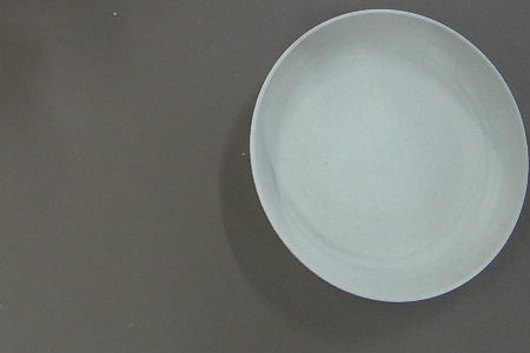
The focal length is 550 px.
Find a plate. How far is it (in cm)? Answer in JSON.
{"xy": [389, 147], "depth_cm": 39.4}
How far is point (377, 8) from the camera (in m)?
0.415
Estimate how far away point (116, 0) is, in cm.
38.6
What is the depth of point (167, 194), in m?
0.369
